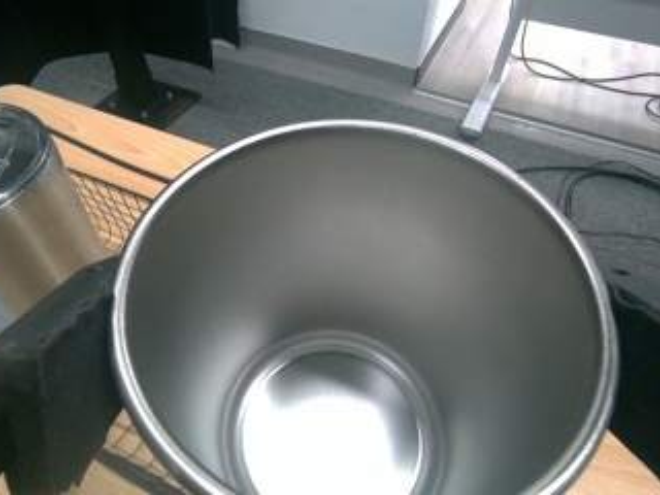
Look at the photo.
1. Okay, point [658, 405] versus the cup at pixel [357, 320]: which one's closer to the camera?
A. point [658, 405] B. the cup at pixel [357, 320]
A
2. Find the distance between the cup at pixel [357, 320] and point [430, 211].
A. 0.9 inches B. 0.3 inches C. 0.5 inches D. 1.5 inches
D
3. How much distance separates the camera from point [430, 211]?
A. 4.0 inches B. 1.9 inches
A
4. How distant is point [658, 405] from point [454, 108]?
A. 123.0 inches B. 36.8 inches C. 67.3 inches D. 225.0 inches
C
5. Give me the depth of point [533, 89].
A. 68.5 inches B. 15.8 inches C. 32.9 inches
A
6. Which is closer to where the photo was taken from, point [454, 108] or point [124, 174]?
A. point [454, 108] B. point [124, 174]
B
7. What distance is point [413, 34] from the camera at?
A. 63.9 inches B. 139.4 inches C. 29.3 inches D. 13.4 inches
A
